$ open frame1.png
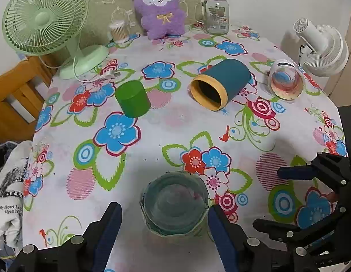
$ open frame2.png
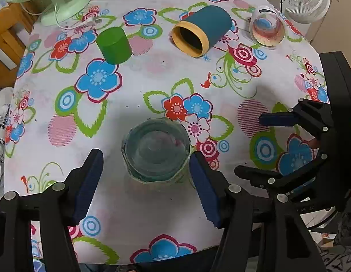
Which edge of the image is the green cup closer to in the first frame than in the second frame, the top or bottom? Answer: Bottom
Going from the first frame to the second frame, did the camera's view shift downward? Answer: Yes
